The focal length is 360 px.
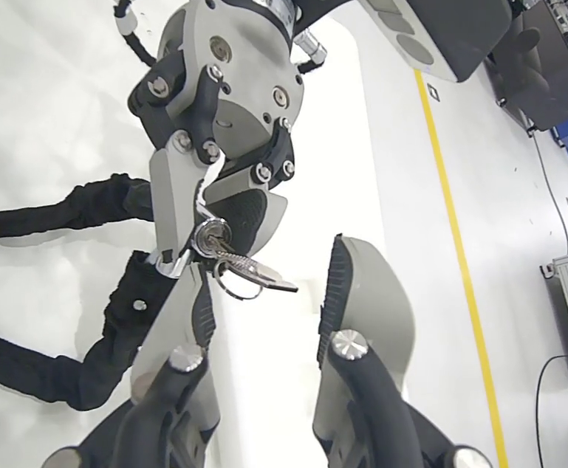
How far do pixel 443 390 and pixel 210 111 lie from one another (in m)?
1.653

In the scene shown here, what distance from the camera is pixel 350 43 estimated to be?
0.636 meters

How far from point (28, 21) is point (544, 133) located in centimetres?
526.2

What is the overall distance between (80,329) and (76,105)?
199mm

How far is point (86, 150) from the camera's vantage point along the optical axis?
1.022ft

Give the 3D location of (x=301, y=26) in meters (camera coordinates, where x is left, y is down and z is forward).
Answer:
(-0.008, -0.120, 0.215)

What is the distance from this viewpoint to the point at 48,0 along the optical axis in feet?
1.116

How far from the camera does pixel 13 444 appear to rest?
21.2cm

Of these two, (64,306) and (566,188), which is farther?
(566,188)

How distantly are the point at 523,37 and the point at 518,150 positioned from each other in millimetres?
1047

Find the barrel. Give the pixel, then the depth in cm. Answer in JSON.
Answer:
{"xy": [210, 236], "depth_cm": 16.0}

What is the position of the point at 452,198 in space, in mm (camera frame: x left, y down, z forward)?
(-993, -209, 2146)

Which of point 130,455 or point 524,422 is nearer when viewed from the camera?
point 130,455

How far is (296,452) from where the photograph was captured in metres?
0.282

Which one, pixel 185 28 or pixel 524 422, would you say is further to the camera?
pixel 524 422

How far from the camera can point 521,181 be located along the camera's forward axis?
3106 mm

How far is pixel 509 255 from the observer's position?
237.1 centimetres

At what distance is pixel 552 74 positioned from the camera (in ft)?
10.524

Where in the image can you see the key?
(252, 270)
